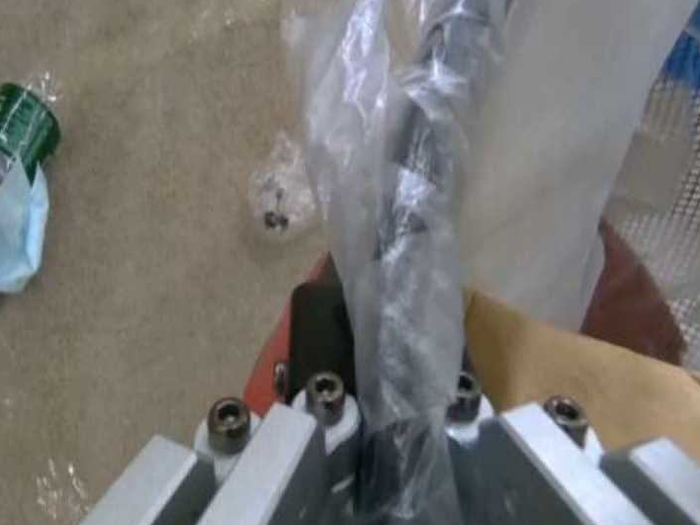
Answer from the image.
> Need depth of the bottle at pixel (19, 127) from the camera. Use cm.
41.2 cm
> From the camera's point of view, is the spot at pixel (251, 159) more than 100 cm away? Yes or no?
no
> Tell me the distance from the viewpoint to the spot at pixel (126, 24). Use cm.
57.0 cm
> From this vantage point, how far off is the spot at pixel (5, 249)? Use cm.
38.3 cm
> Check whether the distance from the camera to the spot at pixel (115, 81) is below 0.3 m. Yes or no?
no
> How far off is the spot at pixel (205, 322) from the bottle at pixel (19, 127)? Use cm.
21.1 cm
